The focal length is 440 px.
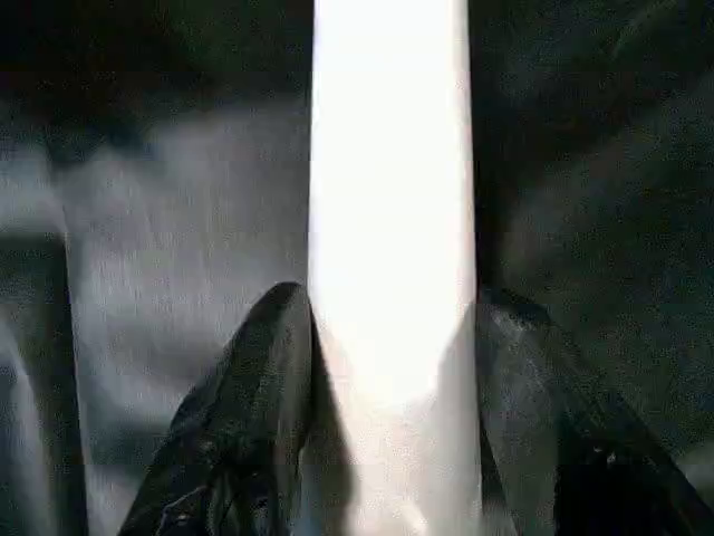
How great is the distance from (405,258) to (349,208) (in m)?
0.017

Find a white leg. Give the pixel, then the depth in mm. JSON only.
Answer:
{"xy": [391, 201], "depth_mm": 95}

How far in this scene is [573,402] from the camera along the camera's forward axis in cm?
6.8

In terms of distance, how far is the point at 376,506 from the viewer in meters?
0.088

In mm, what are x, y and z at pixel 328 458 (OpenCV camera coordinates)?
(-6, 39, 93)

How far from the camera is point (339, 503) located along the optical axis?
0.091m

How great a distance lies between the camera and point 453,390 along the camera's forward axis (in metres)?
0.092

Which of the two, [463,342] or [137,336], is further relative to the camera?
[137,336]

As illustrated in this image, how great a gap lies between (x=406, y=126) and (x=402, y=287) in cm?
3.6

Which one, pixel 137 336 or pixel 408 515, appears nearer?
pixel 408 515

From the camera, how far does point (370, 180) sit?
0.317ft

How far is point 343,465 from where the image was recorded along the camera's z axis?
9.1cm

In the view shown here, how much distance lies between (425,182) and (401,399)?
0.046 m

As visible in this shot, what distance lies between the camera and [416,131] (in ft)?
0.316

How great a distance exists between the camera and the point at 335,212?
0.098 m

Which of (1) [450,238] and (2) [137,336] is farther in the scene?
(2) [137,336]

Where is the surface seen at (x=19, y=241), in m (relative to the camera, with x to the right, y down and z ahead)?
(-0.110, -0.010, 0.143)

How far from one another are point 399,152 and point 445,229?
0.065 feet
